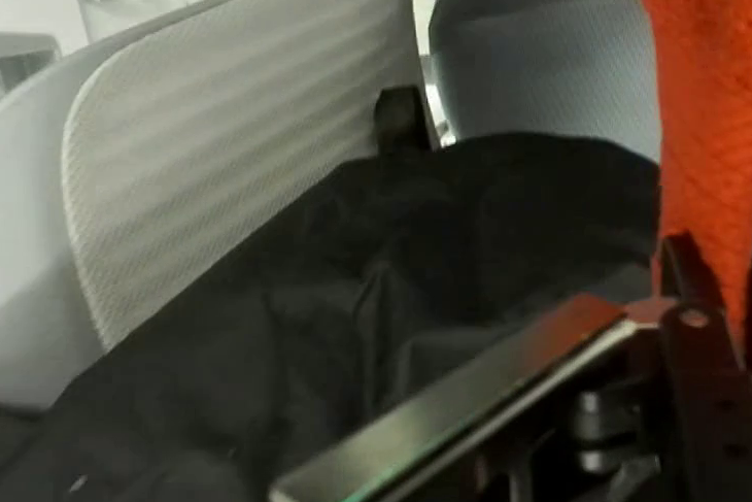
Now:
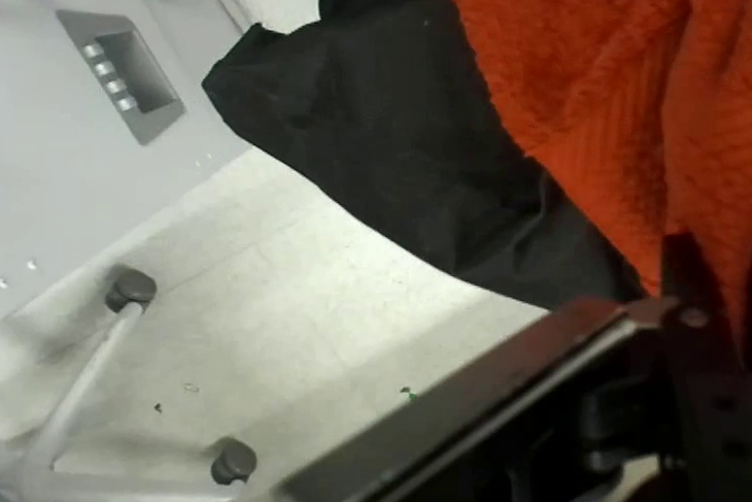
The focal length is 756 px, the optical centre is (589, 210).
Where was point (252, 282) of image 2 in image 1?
hidden
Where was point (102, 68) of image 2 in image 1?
out of view
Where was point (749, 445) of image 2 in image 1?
on the gripper
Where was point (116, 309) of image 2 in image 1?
hidden
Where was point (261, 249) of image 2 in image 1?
hidden
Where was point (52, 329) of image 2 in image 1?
out of view
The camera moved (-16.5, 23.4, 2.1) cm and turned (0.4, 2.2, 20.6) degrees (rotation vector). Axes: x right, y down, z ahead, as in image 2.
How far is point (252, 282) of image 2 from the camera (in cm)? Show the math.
In image 1: hidden, so can't triangulate
Estimated depth ~ 126.9 cm
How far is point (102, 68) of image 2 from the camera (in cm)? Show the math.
In image 1: out of view, so can't triangulate
Estimated depth ~ 68.7 cm
